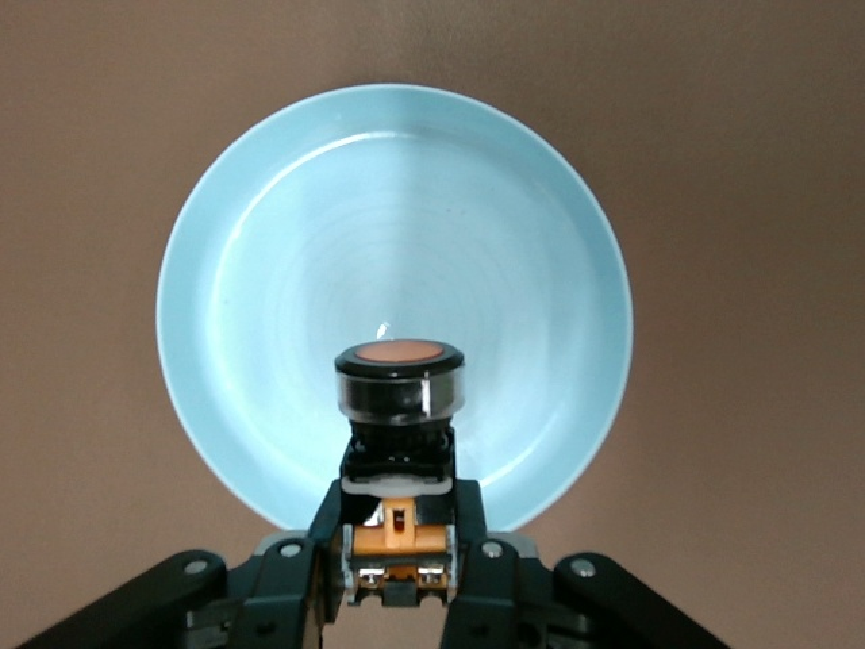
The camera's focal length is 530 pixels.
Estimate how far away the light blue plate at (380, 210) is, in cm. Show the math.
Actual size ≈ 18.3 cm
Edge pixels: (157, 305), (630, 308)
Apparent size = √((630 − 157)² + (308 − 305)²) = 473 px
Depth = focal length × actual size / apparent size = 530 × 18.3 / 473 = 20.5 cm
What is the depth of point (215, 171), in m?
0.20
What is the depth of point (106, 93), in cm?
21.5
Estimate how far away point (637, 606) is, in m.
0.10
